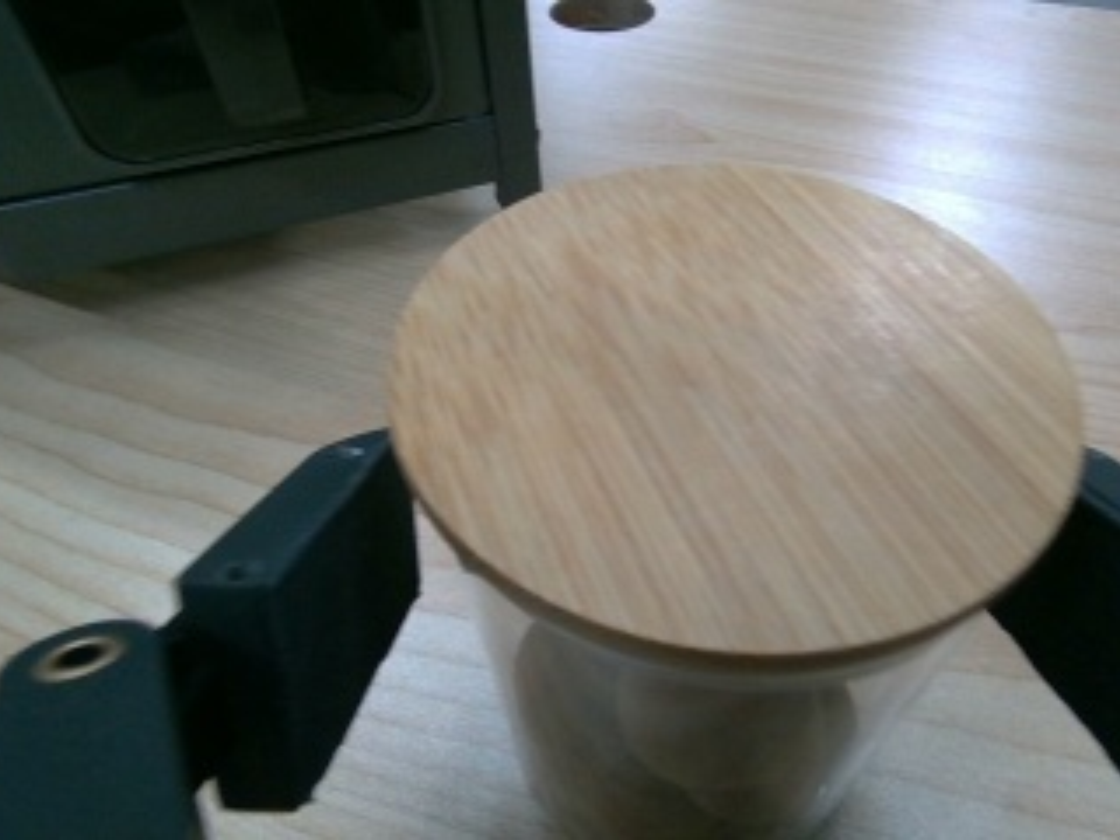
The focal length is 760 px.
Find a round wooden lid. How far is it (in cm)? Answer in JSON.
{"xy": [740, 407], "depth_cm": 7.2}
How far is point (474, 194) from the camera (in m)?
0.244
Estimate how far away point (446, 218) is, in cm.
23.5
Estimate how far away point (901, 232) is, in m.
0.090
